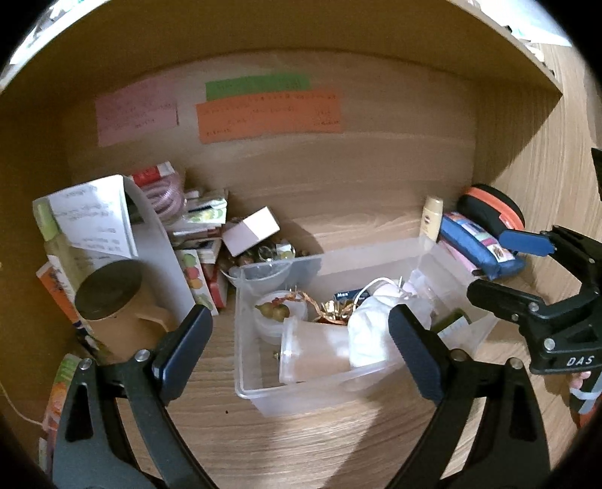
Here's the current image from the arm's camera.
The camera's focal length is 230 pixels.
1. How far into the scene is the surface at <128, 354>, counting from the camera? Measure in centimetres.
Maybe 16.6 cm.
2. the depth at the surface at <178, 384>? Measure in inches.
It's roughly 2.6 in from the lens.
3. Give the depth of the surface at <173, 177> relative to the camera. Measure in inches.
The depth is 9.2 in.
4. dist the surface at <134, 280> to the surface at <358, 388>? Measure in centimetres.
That's roughly 22.5 cm.
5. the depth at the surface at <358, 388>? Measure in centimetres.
Depth: 16.3 cm.
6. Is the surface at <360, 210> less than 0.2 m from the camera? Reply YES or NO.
NO
